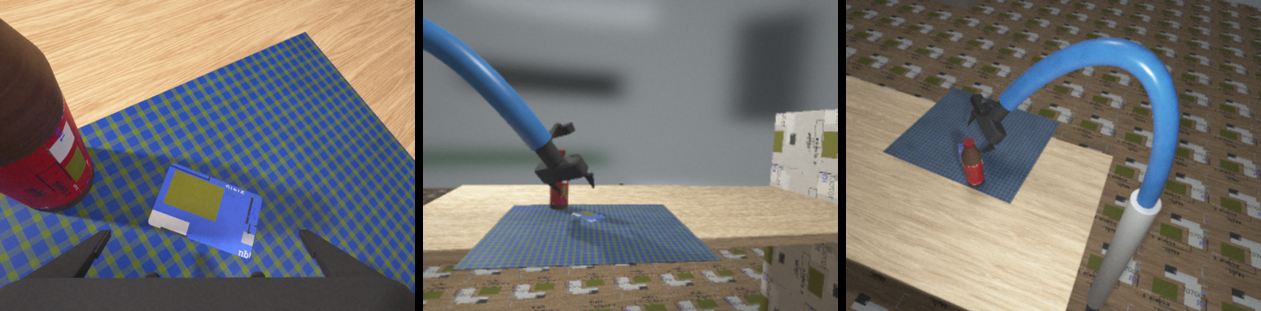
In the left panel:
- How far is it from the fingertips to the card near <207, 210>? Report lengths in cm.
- approx. 7.5 cm
